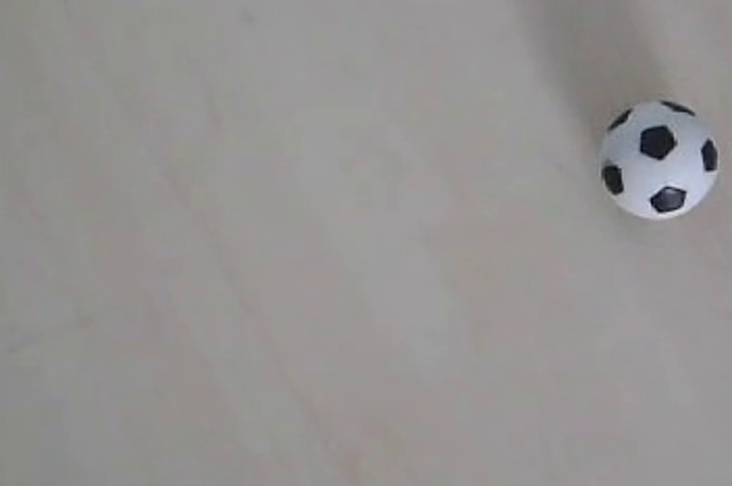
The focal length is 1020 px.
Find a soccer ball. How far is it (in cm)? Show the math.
Position in the image: (660, 154)
Edges: (632, 109), (684, 213)
Apparent size = sqrt((684 - 632)^2 + (213 - 109)^2) = 116 px
Physical size: about 3.4 cm
Distance = focal length * physical size / apparent size = 1020 * 3.4 / 116 = 29.9 cm
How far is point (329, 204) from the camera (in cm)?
33.4
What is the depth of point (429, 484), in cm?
32.4
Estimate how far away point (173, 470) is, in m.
0.331
